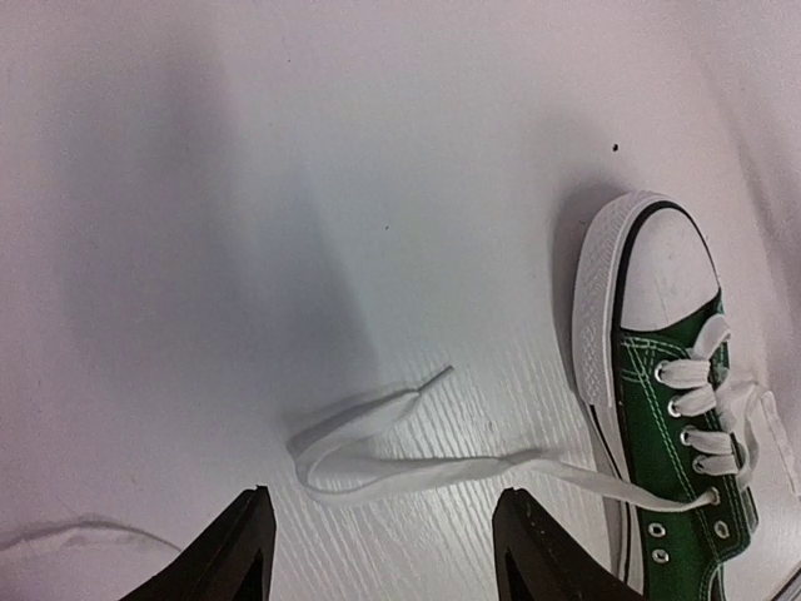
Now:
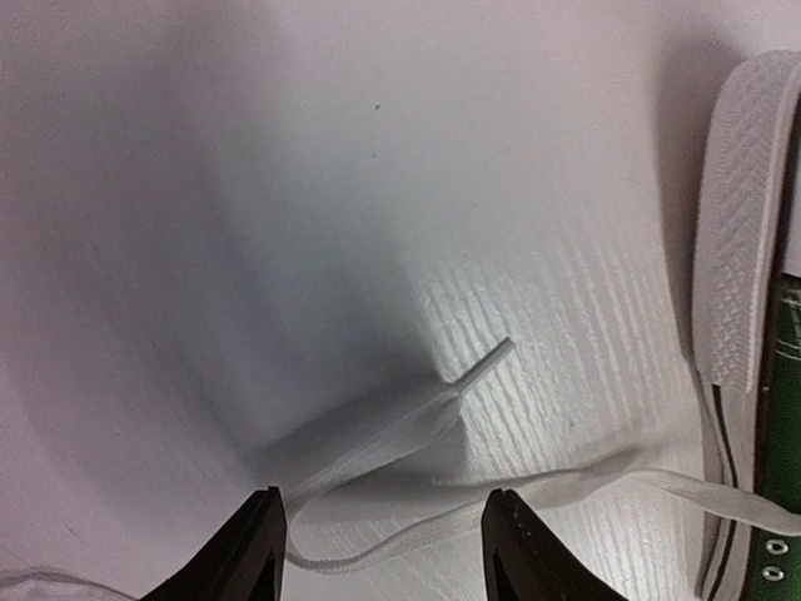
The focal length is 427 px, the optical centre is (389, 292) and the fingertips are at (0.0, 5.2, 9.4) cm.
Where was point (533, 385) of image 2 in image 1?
[466, 394]
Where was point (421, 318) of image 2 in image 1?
[390, 347]
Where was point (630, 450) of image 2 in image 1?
[534, 448]
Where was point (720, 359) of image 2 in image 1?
[589, 386]
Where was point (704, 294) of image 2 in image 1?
[576, 345]
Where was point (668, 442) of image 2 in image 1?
[562, 445]
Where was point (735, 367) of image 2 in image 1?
[599, 390]
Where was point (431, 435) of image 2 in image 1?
[400, 419]
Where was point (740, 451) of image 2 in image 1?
[616, 452]
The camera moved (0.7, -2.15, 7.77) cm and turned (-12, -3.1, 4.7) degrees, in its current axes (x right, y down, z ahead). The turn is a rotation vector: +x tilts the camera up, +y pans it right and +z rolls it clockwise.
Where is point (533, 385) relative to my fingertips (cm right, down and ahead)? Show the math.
Match in image 1: (466, 394)
Lens distortion: small
Without the rotation = (466, 394) rotated by (12, 3.1, -4.7) degrees = (492, 296)
Shift in y = 296 − 385 = -89 px
Pixels from centre = 296 − 292 = 4 px
Depth = (focal length × move down − pixels from centre × move ahead) ÷ shift = (427 × (-2.15) − 4 × 7.77) ÷ (-89) = (-918.05 − 31.08) ÷ (-89) = -949.13 ÷ (-89) = 10.7 cm
Right of the camera ≈ 3.8 cm
Down from the camera ≈ 2.4 cm
Offset = (right, down, depth) − fingertips = (3.8, 2.4, 10.7) − (0.0, 5.2, 9.4) = (3.8, -2.8, 1.3) cm
Is that point where the fingertips would close? no
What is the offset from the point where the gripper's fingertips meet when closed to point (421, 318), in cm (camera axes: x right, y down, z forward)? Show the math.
Match in image 1: (390, 347)
Lens distortion: small
Without the rotation = (390, 347) rotated by (12, 3.1, -4.7) degrees = (414, 256)
Shift in y = 256 − 318 = -62 px
Pixels from centre = 256 − 292 = -36 px
Depth = (focal length × move down − pixels from centre × move ahead) ÷ shift = (427 × (-2.15) − (-36) × 7.77) ÷ (-62) = (-918.05 − (-279.72)) ÷ (-62) = -638.33 ÷ (-62) = 10.3 cm
Right of the camera = (x − centre x) × depth ÷ focal length = (421 − 389) × 10.3 ÷ 427 = 0.8 cm
Down from the camera = (y − centre y) × depth ÷ focal length = (318 − 292) × 10.3 ÷ 427 = 0.6 cm
Offset = (right, down, depth) − fingertips = (0.8, 0.6, 10.3) − (0.0, 5.2, 9.4) = (0.8, -4.6, 0.9) cm
Is that point where the fingertips would close? no
